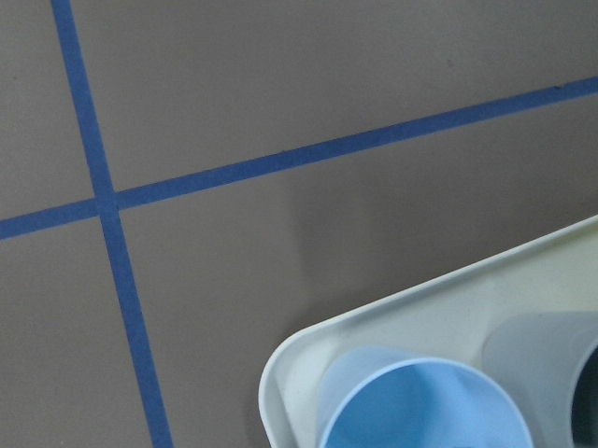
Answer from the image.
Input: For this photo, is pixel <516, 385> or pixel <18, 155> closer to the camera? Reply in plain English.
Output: That would be pixel <516, 385>.
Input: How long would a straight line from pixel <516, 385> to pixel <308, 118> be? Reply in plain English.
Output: Estimated: 16.7 centimetres.
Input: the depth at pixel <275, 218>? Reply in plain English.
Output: It's 23.4 centimetres away.
